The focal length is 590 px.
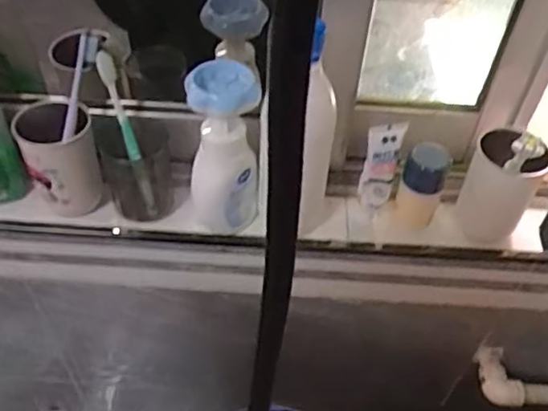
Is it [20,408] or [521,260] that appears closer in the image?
[521,260]

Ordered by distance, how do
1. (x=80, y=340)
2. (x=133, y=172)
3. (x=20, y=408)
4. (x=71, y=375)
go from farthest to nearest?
1. (x=20, y=408)
2. (x=71, y=375)
3. (x=80, y=340)
4. (x=133, y=172)

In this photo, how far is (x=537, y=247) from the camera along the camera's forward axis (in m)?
0.654

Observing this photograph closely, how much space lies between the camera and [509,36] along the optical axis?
2.081 feet

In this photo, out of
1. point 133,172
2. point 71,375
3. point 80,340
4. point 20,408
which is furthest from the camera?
point 20,408

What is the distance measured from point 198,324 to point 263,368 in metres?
0.716

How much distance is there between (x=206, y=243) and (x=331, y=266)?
149 millimetres

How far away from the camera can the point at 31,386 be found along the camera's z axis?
103.0 cm

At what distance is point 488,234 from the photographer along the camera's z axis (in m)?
0.652

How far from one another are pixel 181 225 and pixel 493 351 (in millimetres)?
483

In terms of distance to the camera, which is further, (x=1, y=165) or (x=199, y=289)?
(x=199, y=289)

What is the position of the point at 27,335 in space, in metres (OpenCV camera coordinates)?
(-0.359, 0.190, 0.855)

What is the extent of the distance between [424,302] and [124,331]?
415mm

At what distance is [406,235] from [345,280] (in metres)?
0.092

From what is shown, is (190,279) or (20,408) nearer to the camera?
(190,279)

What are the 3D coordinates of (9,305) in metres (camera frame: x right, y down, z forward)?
(-0.357, 0.135, 0.791)

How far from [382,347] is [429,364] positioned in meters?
0.084

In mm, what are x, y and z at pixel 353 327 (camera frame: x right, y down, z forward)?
(108, 165, 796)

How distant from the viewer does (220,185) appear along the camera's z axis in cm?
62.8

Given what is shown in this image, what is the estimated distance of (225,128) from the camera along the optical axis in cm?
57.8

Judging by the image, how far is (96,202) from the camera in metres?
0.682

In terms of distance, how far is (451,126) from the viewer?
0.716 metres

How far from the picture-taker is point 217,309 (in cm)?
76.9
